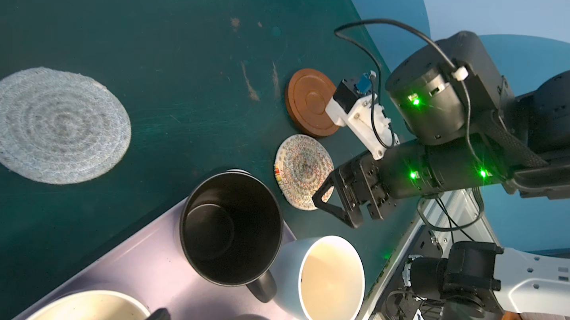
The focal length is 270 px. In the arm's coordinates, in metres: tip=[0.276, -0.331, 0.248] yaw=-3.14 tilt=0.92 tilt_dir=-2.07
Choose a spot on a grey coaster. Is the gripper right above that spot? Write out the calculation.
Grey coaster: pixel (53, 122)
Where the gripper would land: (183, 277)
Offset right in the picture ≈ -0.131 m
Offset up in the picture ≈ 0.131 m
Picture right, in the arm's axes = (cos(yaw), sin(yaw)) = (cos(-3.14), sin(-3.14)) = (-1.000, -0.002)
Picture up, in the arm's axes = (-sin(yaw), cos(yaw)) = (0.002, -1.000)
Move = offset right × picture right + offset up × picture up = -0.131 × (-1.000, -0.002) + 0.131 × (0.002, -1.000) = (0.131, -0.131) m
Goal = tip + move = (0.276, -0.331) + (0.131, -0.131) = (0.407, -0.462) m
Length of the move = √(0.131² + (-0.131)²) = 0.185 m
Lined up (within 0.02 m)? 0.185 ≥ 0.02, so no
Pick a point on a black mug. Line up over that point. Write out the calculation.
Black mug: pixel (230, 224)
Where the gripper would land: (183, 277)
Offset right in the picture ≈ 0.042 m
Offset up in the picture ≈ 0.052 m
Picture right, in the arm's axes = (cos(yaw), sin(yaw)) = (cos(-3.14), sin(-3.14)) = (-1.000, -0.002)
Picture up, in the arm's axes = (-sin(yaw), cos(yaw)) = (0.002, -1.000)
Move = offset right × picture right + offset up × picture up = 0.042 × (-1.000, -0.002) + 0.052 × (0.002, -1.000) = (-0.042, -0.052) m
Goal = tip + move = (0.276, -0.331) + (-0.042, -0.052) = (0.234, -0.383) m
Length of the move = √((-0.042)² + (-0.052)²) = 0.067 m
Lined up already (within 0.02 m)? 0.067 ≥ 0.02, so no
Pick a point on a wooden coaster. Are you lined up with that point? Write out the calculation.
Wooden coaster: pixel (309, 90)
Where the gripper would land: (183, 277)
Offset right in the picture ≈ 0.152 m
Offset up in the picture ≈ 0.254 m
Picture right, in the arm's axes = (cos(yaw), sin(yaw)) = (cos(-3.14), sin(-3.14)) = (-1.000, -0.002)
Picture up, in the arm's axes = (-sin(yaw), cos(yaw)) = (0.002, -1.000)
Move = offset right × picture right + offset up × picture up = 0.152 × (-1.000, -0.002) + 0.254 × (0.002, -1.000) = (-0.151, -0.254) m
Goal = tip + move = (0.276, -0.331) + (-0.151, -0.254) = (0.125, -0.585) m
Length of the move = √((-0.151)² + (-0.254)²) = 0.295 m
Lined up (within 0.02 m)? 0.295 ≥ 0.02, so no
